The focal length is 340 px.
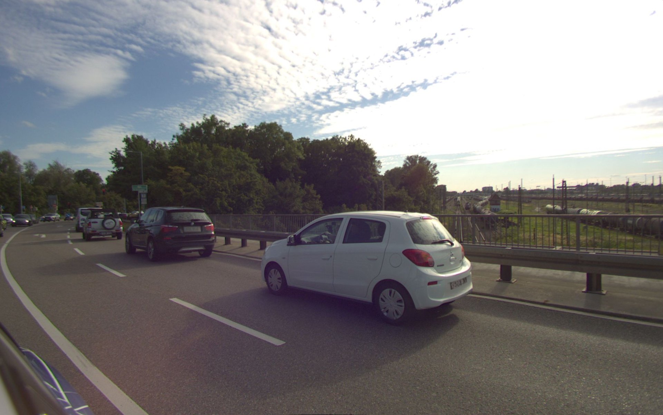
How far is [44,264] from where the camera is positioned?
33.9ft

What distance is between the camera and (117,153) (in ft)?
183

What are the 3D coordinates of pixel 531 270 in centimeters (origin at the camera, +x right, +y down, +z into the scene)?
(416, 127, 697)

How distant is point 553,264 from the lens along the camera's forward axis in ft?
18.7

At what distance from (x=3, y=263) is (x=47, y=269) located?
9.55 feet

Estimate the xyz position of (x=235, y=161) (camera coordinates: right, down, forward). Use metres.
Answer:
(-12.06, -5.81, 45.66)

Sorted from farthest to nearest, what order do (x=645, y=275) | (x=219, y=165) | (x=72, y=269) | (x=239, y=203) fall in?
(x=219, y=165)
(x=239, y=203)
(x=72, y=269)
(x=645, y=275)

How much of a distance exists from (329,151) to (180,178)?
116ft

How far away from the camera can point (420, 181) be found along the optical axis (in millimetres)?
75786

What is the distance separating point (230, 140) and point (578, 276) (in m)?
57.1

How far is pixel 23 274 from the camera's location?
860cm

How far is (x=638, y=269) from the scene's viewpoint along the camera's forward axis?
499cm

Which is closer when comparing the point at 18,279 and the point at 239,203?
the point at 18,279

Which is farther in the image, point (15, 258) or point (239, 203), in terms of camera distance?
point (239, 203)

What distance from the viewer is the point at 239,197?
37.0 meters

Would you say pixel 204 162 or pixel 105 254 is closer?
pixel 105 254

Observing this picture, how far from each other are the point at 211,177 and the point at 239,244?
91.6 ft

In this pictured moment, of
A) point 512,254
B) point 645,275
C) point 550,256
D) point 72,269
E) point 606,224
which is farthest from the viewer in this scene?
point 72,269

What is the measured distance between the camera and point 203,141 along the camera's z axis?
5621cm

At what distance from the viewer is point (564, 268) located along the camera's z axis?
5.62m

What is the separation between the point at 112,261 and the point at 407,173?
7218 cm

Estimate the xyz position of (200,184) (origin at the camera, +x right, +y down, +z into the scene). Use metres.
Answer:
(-14.17, -2.39, 38.63)

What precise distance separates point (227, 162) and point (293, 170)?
16306 millimetres
